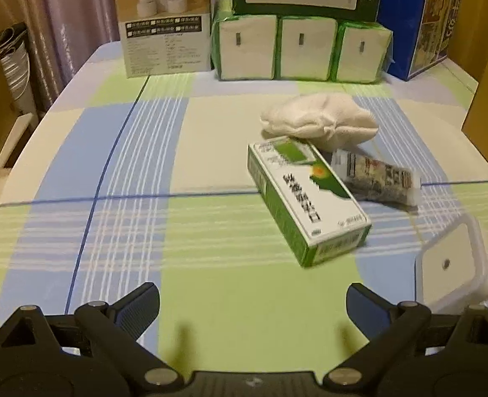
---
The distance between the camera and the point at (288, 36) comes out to 375 mm.
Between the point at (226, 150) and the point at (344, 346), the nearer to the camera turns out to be the point at (344, 346).
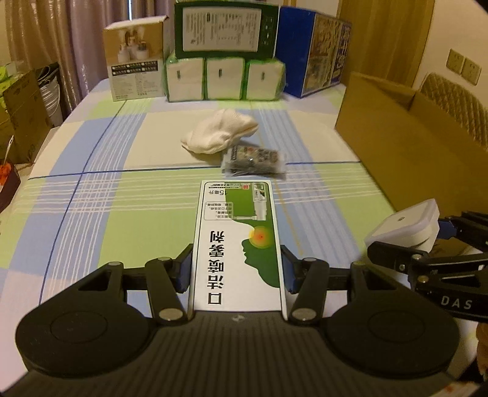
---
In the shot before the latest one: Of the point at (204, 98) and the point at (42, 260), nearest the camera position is the point at (42, 260).
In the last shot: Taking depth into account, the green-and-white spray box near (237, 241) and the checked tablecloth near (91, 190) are 246 mm apart.
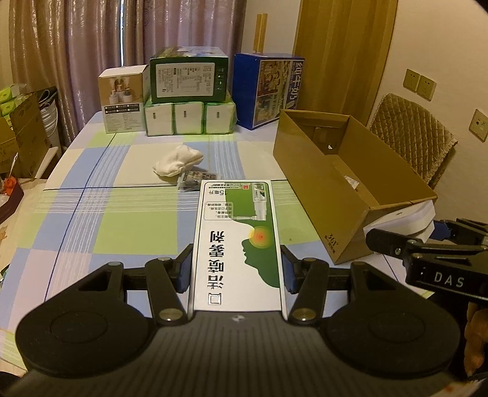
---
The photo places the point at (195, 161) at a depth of 463 mm.
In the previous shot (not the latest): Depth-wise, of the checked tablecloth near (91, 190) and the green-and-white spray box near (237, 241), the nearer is the green-and-white spray box.
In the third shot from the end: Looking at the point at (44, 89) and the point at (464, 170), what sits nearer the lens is the point at (464, 170).
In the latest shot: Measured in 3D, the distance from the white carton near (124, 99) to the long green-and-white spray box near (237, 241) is 586 mm.
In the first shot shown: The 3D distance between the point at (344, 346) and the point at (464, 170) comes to 265 mm.
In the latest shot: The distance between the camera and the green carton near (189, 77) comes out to 516 mm.
